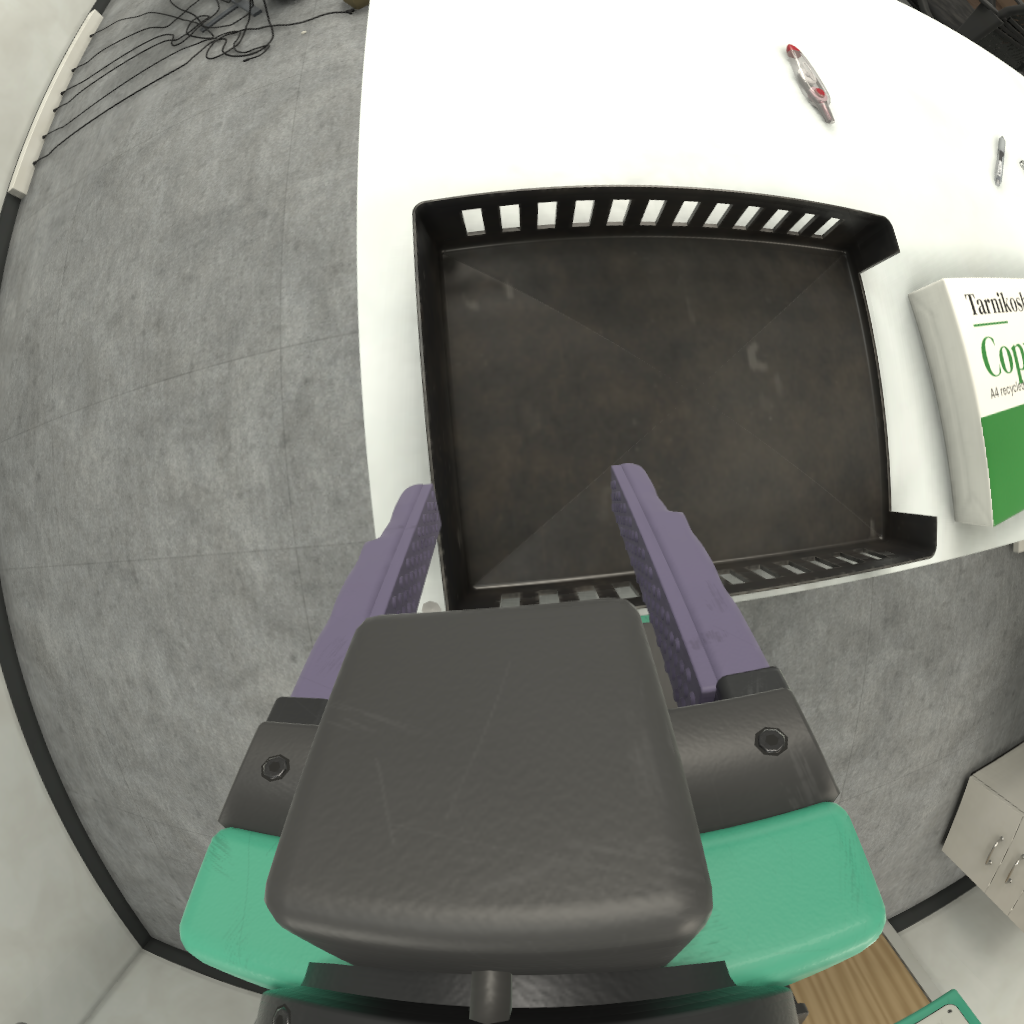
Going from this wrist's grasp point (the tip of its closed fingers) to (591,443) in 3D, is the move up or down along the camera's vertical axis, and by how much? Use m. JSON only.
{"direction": "up", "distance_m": 0.040}

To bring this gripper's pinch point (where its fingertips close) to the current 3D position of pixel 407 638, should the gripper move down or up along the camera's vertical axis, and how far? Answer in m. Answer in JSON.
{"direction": "down", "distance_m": 0.019}

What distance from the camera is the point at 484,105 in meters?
0.301

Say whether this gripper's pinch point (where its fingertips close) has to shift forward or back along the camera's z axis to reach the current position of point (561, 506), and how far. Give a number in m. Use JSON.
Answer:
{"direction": "forward", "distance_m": 0.153}

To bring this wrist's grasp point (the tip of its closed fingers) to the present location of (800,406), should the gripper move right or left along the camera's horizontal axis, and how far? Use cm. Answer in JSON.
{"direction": "right", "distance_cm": 20.9}

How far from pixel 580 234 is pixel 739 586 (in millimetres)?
259

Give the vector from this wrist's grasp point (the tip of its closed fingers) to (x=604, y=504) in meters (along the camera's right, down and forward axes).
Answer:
(0.058, 0.001, 0.152)

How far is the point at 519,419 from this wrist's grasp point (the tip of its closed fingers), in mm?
159

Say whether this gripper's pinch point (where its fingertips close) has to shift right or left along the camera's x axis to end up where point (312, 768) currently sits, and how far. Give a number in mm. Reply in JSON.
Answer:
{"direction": "left", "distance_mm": 20}

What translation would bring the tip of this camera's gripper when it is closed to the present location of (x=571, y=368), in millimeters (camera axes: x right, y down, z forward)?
(36, -90, 145)

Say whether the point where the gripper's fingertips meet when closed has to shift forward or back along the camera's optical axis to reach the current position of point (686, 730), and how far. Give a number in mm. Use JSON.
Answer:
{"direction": "back", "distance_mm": 112}

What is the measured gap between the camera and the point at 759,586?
26.2 cm

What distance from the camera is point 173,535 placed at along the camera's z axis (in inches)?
43.86

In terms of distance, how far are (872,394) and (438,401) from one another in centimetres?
33.4

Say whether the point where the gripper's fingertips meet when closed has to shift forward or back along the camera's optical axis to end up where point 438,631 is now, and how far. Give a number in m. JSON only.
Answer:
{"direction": "back", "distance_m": 0.121}

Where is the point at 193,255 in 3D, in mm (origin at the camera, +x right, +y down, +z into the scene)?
(-919, -740, 1051)

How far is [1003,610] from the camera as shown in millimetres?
1052

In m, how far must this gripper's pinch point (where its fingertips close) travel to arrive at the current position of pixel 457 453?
0.160

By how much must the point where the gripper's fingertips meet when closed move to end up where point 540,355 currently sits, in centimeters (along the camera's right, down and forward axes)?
(1.5, -9.9, 14.5)

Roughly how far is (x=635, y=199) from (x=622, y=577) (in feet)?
0.823
